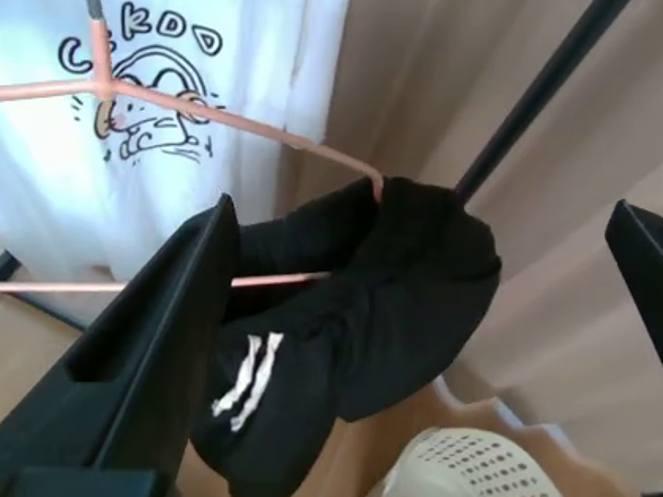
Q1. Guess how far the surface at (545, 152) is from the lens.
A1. 665 millimeters.

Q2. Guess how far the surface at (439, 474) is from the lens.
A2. 1211 millimeters.

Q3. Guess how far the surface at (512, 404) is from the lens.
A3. 1253 millimeters.

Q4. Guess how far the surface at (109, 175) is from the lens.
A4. 673 millimeters.

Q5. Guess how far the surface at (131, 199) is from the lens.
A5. 763 millimeters.

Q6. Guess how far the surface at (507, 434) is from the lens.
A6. 1331 millimeters.

